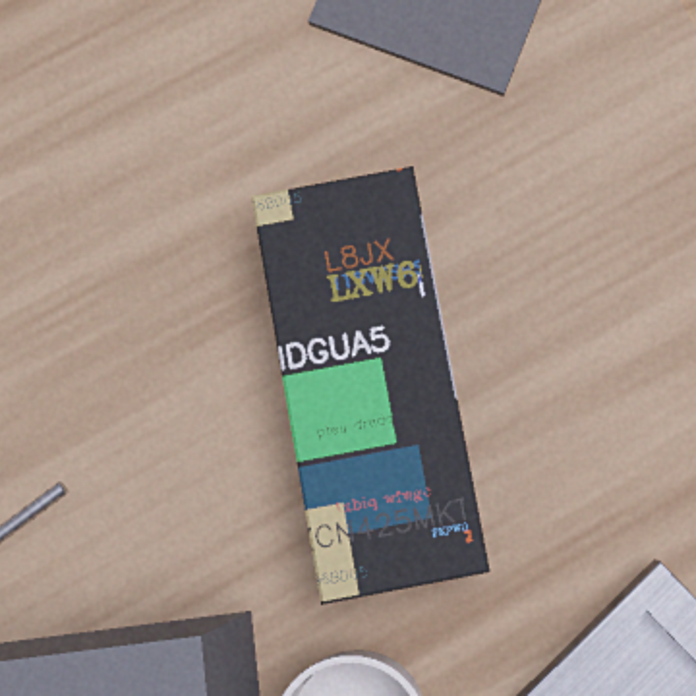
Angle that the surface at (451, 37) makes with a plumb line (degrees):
90°
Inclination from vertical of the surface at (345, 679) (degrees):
90°
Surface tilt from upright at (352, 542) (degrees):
90°
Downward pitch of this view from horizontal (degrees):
81°
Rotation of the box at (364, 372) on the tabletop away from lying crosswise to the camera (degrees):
80°
